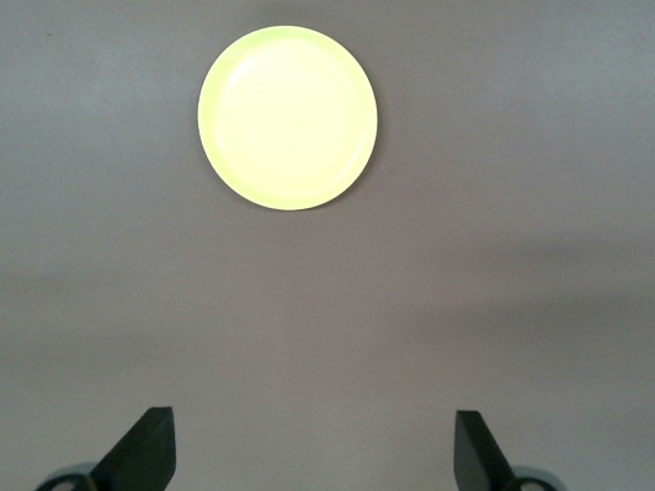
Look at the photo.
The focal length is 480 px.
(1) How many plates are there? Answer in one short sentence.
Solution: There is one plate.
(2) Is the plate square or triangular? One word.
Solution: Round
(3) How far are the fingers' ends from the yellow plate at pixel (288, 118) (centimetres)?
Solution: 39.6 cm.
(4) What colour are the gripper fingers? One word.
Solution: Black
